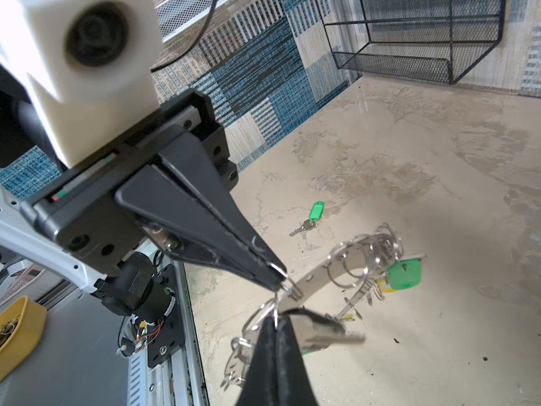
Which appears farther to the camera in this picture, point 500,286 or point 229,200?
point 500,286

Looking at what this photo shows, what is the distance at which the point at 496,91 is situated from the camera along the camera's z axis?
46.0cm

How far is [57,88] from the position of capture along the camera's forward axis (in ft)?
0.217

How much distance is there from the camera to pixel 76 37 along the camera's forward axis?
0.207 feet

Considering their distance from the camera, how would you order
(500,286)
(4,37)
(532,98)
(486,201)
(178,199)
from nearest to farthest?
(4,37) < (178,199) < (500,286) < (486,201) < (532,98)

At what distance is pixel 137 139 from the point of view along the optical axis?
12.5 cm

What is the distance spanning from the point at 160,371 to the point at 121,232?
40.8 centimetres

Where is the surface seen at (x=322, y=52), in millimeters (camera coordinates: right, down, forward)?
(158, -430, 727)

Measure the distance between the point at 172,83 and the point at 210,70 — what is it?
0.329ft

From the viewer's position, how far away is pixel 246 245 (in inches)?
4.41

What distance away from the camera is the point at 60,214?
101 mm

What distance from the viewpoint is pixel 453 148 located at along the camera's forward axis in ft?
1.392

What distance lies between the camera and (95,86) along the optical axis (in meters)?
0.074

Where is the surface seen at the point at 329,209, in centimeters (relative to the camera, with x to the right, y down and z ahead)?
(11.6, 1.1, 47.2)

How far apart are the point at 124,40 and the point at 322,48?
782 mm

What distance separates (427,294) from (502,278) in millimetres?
82

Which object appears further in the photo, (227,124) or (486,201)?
(227,124)

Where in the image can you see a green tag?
(404, 274)

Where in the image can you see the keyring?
(316,277)
